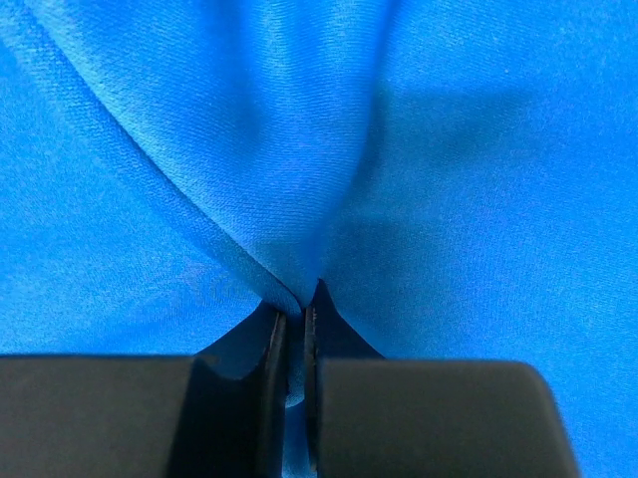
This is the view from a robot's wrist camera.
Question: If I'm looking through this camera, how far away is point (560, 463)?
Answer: Approx. 2.9 centimeters.

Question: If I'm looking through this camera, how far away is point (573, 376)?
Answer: Approx. 13.5 centimeters.

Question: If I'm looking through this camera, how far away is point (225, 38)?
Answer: Approx. 10.2 centimeters.

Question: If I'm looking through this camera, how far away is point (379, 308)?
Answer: Approx. 12.6 centimeters.

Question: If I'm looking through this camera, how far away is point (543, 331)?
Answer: Approx. 13.0 centimeters.

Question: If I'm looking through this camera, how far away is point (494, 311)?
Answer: Approx. 12.7 centimeters.

